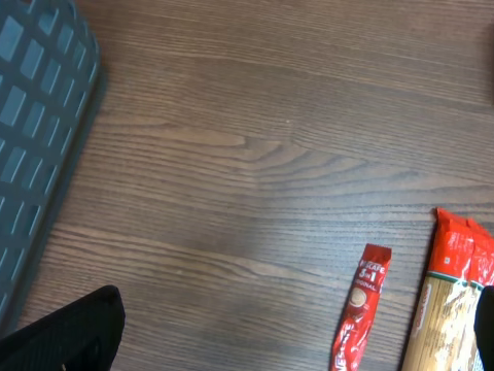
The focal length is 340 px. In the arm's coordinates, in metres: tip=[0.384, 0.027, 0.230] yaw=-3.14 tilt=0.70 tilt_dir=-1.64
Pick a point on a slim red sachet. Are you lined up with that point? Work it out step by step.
Slim red sachet: at (349, 346)
Going straight down, the gripper lands at: (277, 280)
Offset right in the image ≈ 0.067 m
Offset up in the image ≈ -0.057 m
Image right, in the arm's axes = (cos(yaw), sin(yaw)) = (cos(-3.14), sin(-3.14)) = (-1.000, -0.002)
Image up, in the arm's axes = (-sin(yaw), cos(yaw)) = (0.002, -1.000)
Move = offset right × image right + offset up × image up = 0.067 × (-1.000, -0.002) + (-0.057) × (0.002, -1.000) = (-0.067, 0.057) m
New position = tip + move = (0.384, 0.027) + (-0.067, 0.057) = (0.317, 0.084) m
Distance to move = √((-0.067)² + 0.057²) = 0.088 m
Lined up (within 0.02 m)? 0.088 ≥ 0.02, so no
